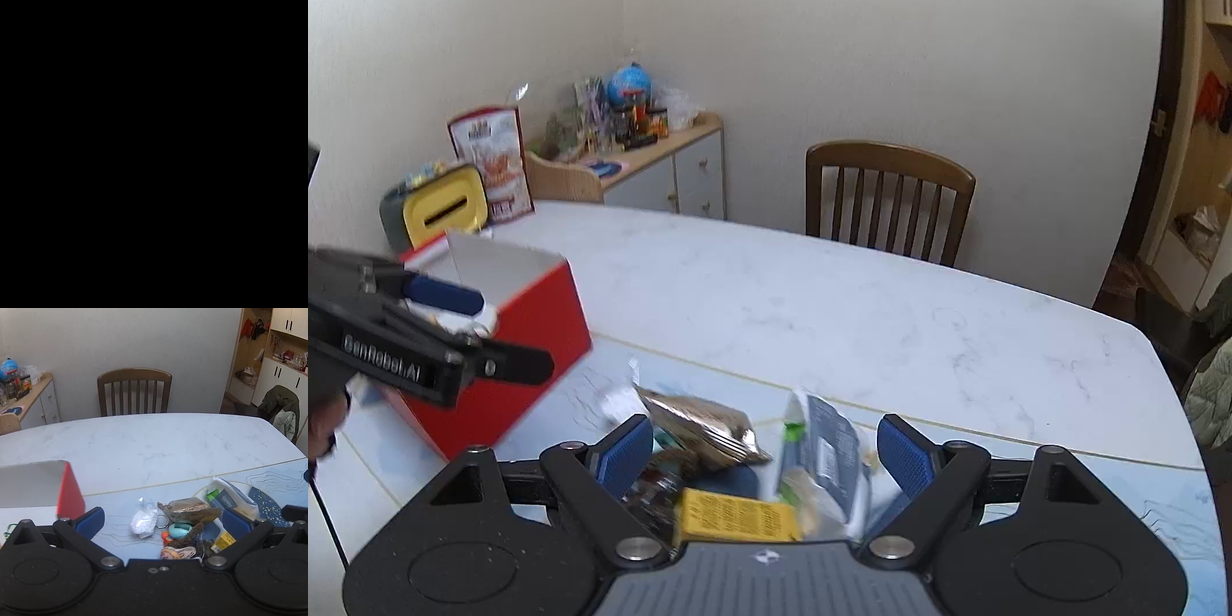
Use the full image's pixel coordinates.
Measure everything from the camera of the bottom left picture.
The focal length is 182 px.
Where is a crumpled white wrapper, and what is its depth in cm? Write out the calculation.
Pixel: (144, 521)
Opposite edges: (134, 515), (156, 524)
Size in pixels = √((156 − 134)² + (524 − 515)²) = 24 px
True size ≈ 3.7 cm
Distance from the camera = focal length × true size / size in pixels = 182 × 3.7 / 24 = 28.1 cm
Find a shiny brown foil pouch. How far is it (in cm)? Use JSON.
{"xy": [188, 507], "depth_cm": 26.0}
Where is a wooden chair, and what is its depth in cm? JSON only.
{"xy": [135, 374], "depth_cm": 93.6}
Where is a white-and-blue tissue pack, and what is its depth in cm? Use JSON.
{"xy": [229, 498], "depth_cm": 29.6}
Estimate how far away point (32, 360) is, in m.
0.715
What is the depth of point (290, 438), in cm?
120.6
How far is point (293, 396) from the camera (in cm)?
113.2
